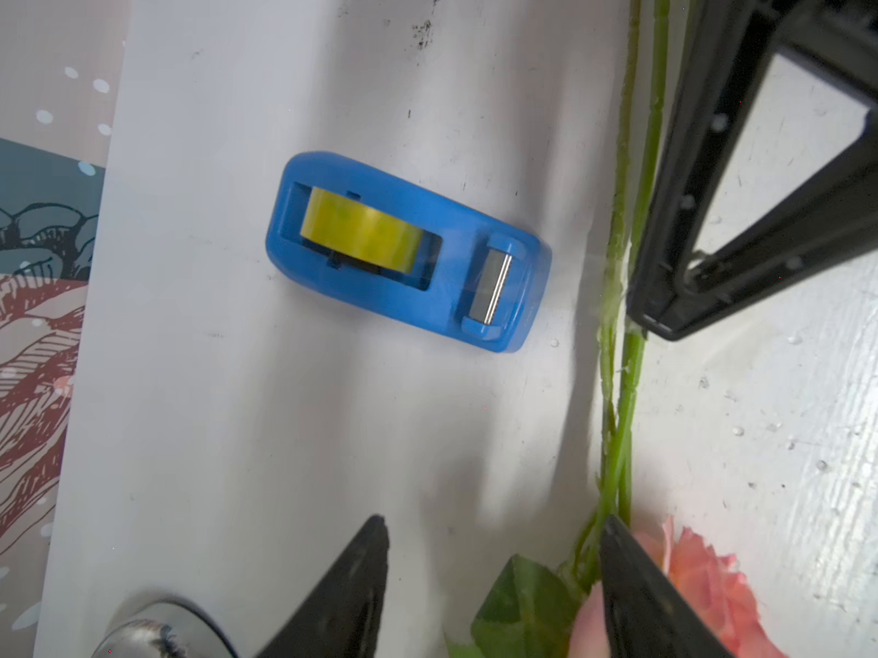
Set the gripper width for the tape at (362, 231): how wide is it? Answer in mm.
19 millimeters
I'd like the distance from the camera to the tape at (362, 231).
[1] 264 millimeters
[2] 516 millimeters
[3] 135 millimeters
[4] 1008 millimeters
3
